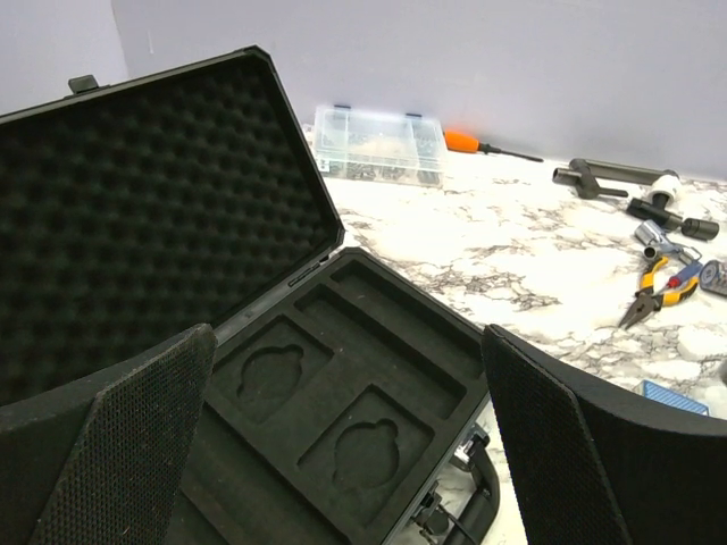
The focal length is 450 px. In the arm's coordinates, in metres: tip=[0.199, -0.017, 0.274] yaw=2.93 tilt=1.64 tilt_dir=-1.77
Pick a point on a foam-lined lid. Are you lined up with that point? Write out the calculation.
Foam-lined lid: at (165, 198)
Where the gripper would land if lowered straight down: (312, 525)
Gap right in the image ≈ -0.148 m
Gap up in the image ≈ 0.217 m
Image right, in the arm's axes = (cos(yaw), sin(yaw)) = (cos(2.93), sin(2.93)) = (-0.978, 0.210)
Image up, in the arm's axes = (-sin(yaw), cos(yaw)) = (-0.210, -0.978)
Move = gap right · image right + gap up · image up = -0.148 · (-0.978, 0.210) + 0.217 · (-0.210, -0.978) = (0.099, -0.243) m
Target = tip + move = (0.199, -0.017) + (0.099, -0.243) = (0.298, -0.260) m
Length of the move = √(0.099² + (-0.243)²) = 0.262 m
Lined up (within 0.02 m)? 0.262 ≥ 0.02, so no
